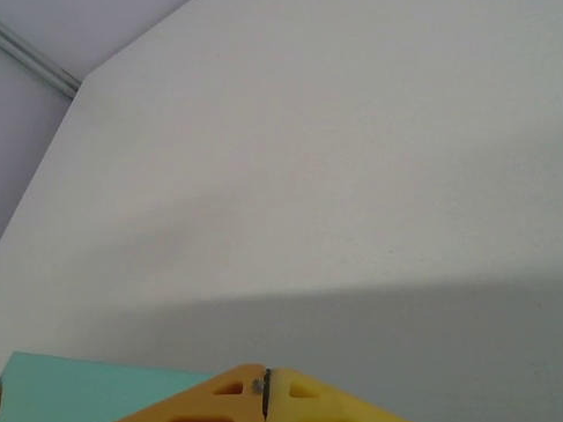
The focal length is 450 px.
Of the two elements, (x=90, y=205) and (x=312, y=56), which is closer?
(x=312, y=56)

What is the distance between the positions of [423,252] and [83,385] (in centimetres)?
14.9

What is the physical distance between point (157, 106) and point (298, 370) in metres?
0.37

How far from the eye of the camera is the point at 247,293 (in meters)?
0.26

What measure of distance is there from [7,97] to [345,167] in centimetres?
69.4

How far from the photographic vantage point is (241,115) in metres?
0.37

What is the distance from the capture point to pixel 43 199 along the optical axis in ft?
1.95

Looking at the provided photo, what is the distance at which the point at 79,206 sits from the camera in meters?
0.50

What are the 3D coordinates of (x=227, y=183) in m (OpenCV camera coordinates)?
(-0.040, -0.020, 0.331)

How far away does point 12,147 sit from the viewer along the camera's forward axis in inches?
28.57

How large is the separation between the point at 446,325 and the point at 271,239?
119mm

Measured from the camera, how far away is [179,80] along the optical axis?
1.616 ft

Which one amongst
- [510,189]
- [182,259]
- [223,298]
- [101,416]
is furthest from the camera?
[182,259]

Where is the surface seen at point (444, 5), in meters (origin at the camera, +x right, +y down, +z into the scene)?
(0.099, -0.125, 0.280)

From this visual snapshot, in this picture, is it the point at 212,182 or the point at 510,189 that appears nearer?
the point at 510,189

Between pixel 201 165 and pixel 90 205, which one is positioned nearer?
pixel 201 165

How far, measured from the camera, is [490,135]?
0.21 metres

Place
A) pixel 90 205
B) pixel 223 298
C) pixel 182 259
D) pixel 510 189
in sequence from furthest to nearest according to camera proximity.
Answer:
pixel 90 205, pixel 182 259, pixel 223 298, pixel 510 189

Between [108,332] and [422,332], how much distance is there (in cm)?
24.2

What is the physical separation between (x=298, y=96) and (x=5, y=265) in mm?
458

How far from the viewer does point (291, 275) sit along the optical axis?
24.5cm

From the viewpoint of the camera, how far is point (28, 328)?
1.390 feet

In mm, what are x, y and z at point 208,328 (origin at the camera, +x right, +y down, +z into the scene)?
(-43, 70, 265)
